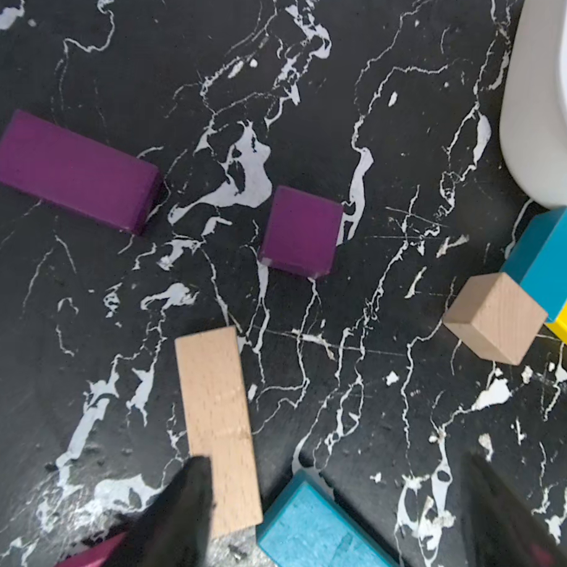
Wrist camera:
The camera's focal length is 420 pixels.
object width the bare wooden plank - 0.025 m
depth at the blue block - 0.170 m
